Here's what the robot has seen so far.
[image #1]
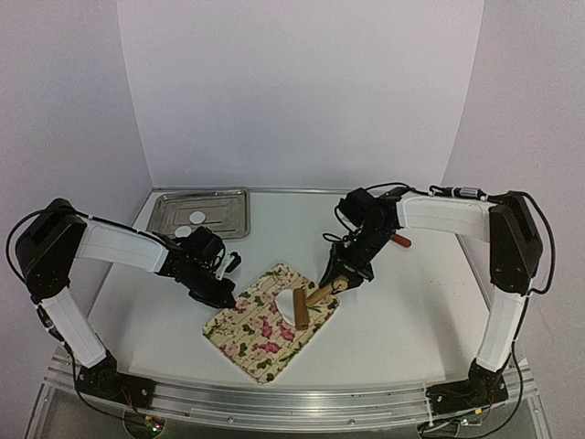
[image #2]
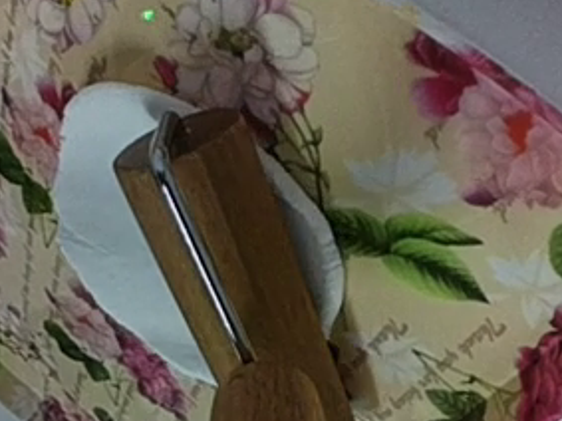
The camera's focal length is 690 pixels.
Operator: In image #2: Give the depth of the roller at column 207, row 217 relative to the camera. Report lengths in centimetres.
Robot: About 13.4 cm
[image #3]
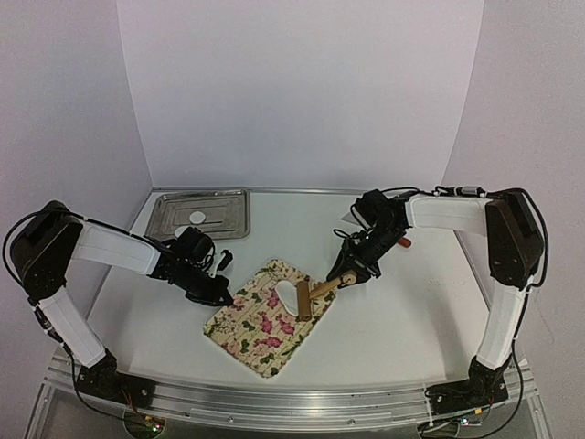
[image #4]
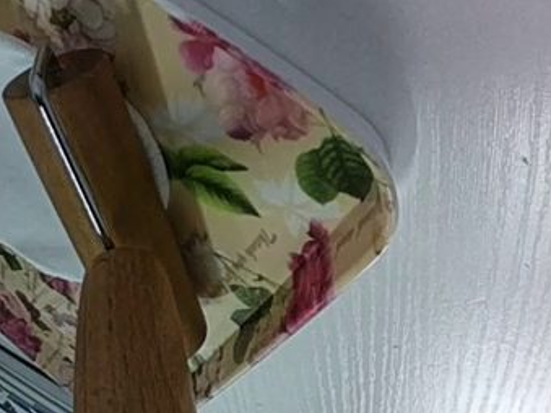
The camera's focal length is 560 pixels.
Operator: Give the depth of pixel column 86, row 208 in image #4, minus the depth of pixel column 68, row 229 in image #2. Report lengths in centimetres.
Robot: -6.3 cm
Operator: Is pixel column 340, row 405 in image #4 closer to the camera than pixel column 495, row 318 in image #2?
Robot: No
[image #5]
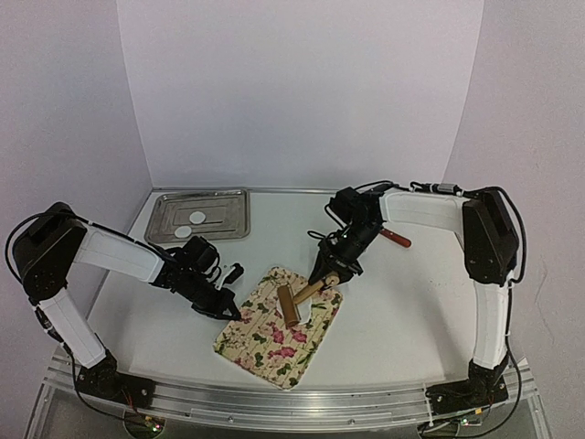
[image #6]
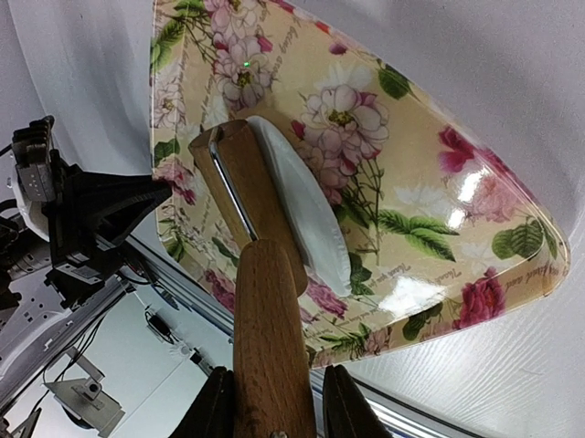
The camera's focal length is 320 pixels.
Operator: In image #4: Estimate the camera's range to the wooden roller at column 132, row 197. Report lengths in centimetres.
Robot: About 13.9 cm
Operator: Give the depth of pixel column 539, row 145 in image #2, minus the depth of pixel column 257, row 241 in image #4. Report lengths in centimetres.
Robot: -3.5 cm
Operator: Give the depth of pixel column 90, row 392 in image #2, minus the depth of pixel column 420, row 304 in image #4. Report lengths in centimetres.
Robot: 14.0 cm
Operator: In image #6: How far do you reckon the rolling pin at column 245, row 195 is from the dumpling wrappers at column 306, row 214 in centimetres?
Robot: About 2.9 cm
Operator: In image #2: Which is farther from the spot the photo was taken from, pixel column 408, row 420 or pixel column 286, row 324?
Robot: Pixel column 408, row 420
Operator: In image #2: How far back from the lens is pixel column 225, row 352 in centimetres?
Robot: About 14.0 cm
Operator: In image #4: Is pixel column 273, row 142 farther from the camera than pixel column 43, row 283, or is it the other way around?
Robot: Pixel column 43, row 283
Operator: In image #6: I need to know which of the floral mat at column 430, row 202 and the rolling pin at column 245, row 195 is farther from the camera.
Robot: The rolling pin
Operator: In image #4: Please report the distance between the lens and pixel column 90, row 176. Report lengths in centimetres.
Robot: About 12.9 cm
